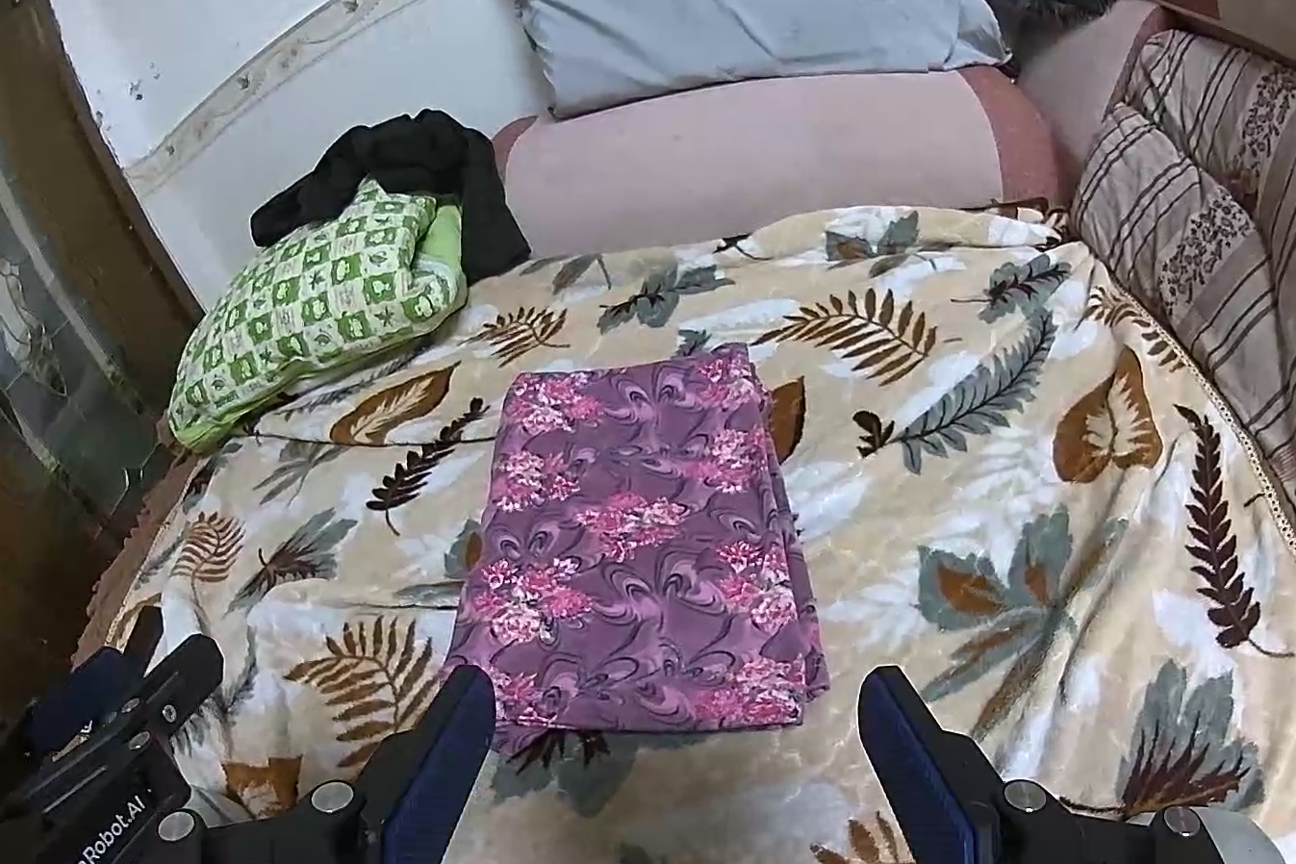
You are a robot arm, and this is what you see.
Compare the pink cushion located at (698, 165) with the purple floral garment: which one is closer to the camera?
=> The purple floral garment
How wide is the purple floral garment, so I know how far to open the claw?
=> 0.212 m
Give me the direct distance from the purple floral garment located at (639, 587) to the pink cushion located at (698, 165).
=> 0.551 m
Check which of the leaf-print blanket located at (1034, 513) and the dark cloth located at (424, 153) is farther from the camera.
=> The dark cloth
